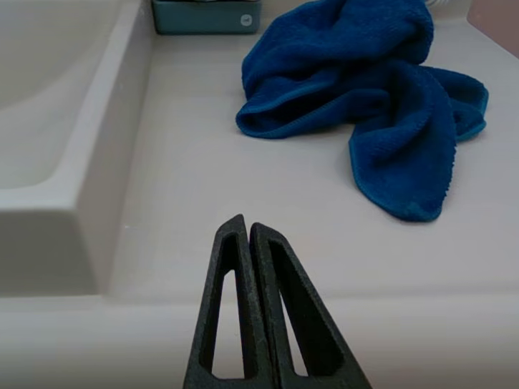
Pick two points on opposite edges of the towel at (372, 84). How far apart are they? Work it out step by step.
Physical size: about 17.8 cm
Edge pixels: (267, 27), (470, 139)
Size in pixels = sqrt((470 - 267)^2 + (139 - 27)^2) = 232 px
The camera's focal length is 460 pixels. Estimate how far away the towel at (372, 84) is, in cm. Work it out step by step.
Depth = focal length * physical size / size in pixels = 460 * 17.8 / 232 = 35.3 cm
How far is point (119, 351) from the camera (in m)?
0.21
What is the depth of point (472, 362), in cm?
21.5
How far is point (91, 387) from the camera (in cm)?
21.2
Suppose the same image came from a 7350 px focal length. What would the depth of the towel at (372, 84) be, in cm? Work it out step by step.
Depth = focal length * physical size / size in pixels = 7350 * 17.8 / 232 = 563.9 cm
